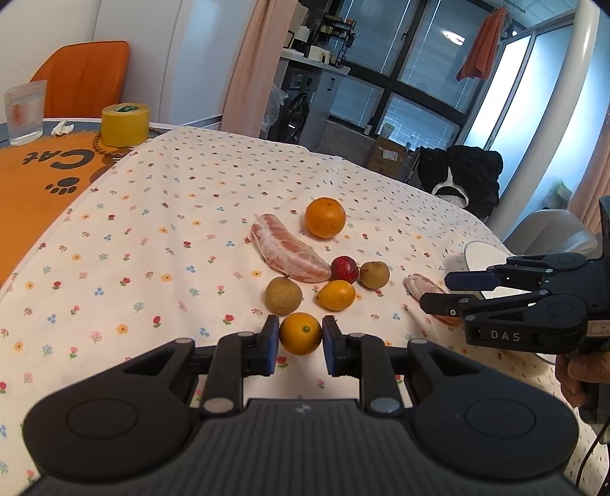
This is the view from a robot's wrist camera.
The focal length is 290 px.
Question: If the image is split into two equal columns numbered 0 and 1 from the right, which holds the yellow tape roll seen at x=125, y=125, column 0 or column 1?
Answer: column 1

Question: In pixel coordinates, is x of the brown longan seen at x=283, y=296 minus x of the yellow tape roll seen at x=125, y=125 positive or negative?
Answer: positive

